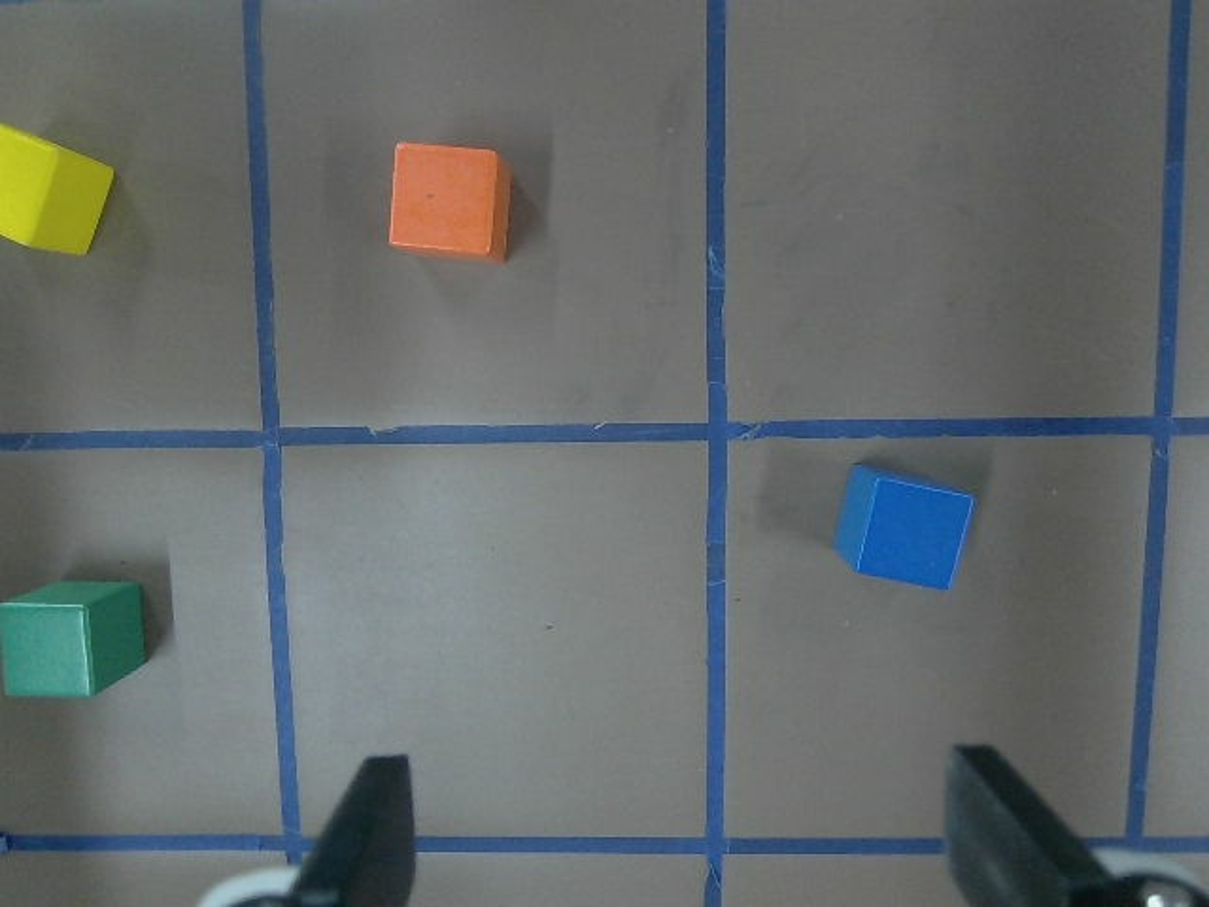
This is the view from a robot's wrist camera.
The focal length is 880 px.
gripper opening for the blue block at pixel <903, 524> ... 6.3 cm
